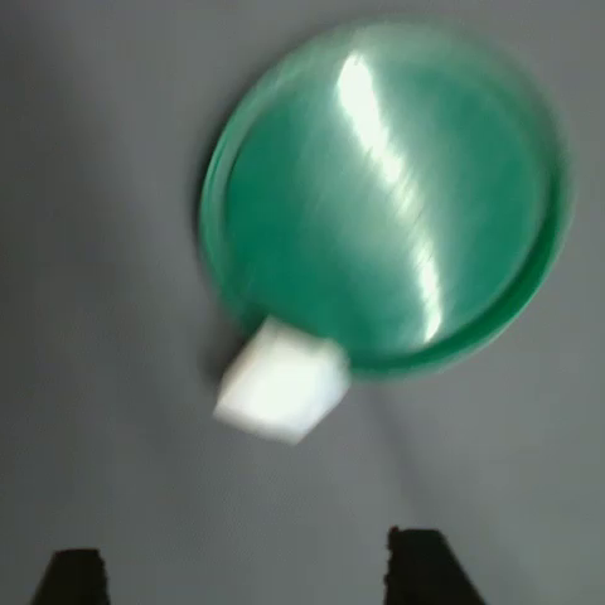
- If the lid were spun around to face directly toward the terminal, which side of the picture would it be facing, right or left?
A) left B) right
- A
- Trading the positions of the lid and the terminal, which of them, the lid or the terminal, moves to the right?
A) the terminal B) the lid
- A
- If the photo were a map with north at the top, would the lid be south of the terminal?
A) no B) yes
- A
- Taking image rows numbered from the top, is the row of the terminal minus the row of the lid positive or negative?
A) negative B) positive
- B
